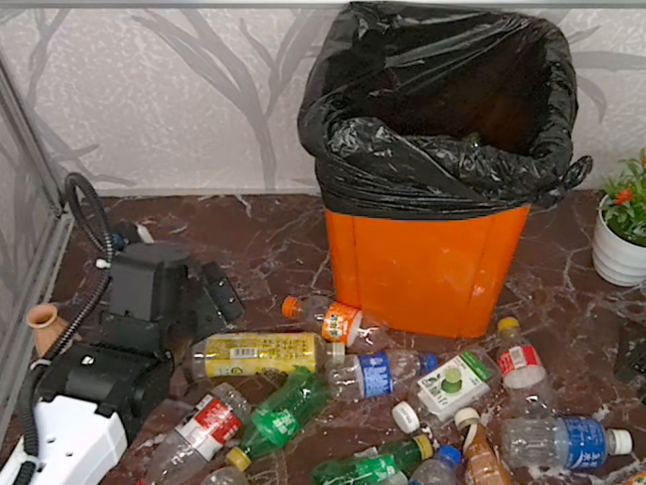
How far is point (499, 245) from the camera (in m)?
0.865
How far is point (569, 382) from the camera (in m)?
0.995
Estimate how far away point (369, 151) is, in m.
0.745
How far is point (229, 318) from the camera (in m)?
0.734
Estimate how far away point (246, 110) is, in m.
1.137
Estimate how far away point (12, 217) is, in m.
1.148
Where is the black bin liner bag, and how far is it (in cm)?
(406, 111), 102.7 cm
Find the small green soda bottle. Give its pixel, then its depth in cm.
(330, 482), 83.7 cm
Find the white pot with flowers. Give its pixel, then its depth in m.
(643, 216), 1.005 m
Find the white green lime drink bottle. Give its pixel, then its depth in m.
(463, 378), 0.956 m
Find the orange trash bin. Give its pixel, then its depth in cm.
(422, 276), 105.9 cm
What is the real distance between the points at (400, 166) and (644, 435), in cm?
51.9
